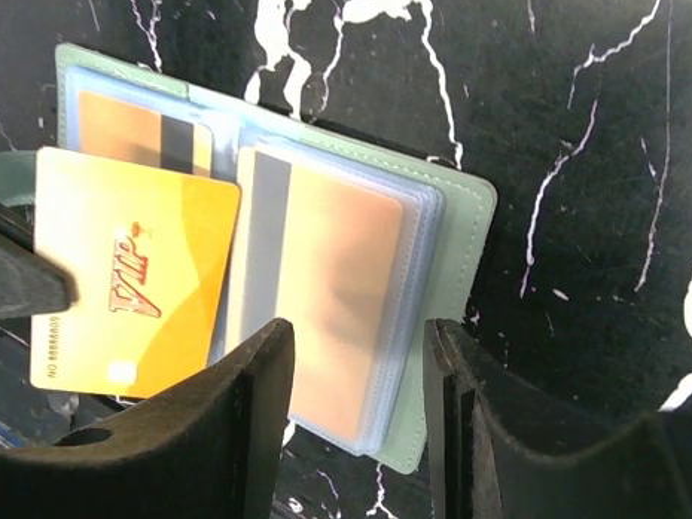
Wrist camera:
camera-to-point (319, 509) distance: 22.7 cm.
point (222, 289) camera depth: 19.4 cm.
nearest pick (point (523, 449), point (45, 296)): Point (523, 449).
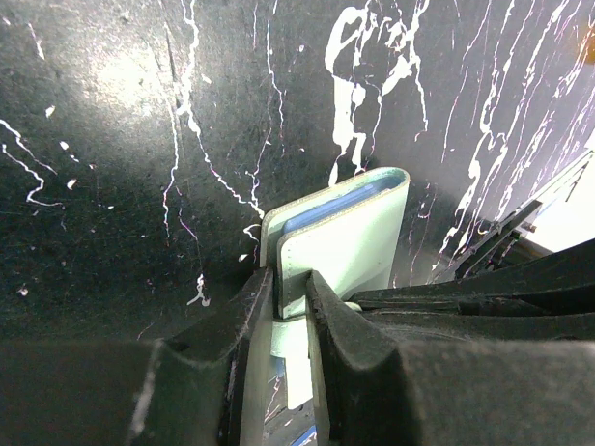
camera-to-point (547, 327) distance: 12.8 cm.
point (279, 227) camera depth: 14.0 cm.
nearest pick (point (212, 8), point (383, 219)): Point (212, 8).
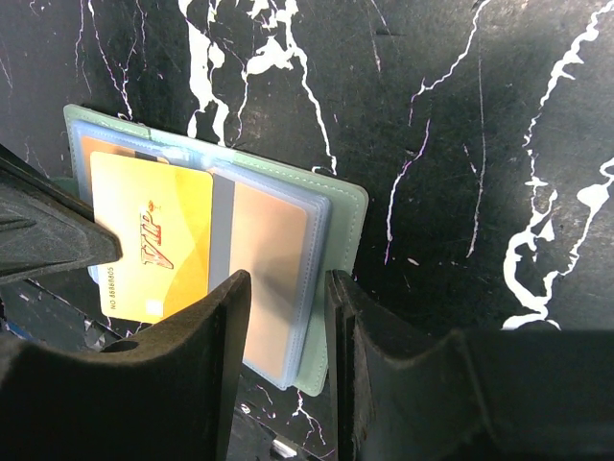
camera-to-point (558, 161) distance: 10.7 cm.
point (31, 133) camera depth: 21.3 cm.
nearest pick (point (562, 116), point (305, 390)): Point (562, 116).
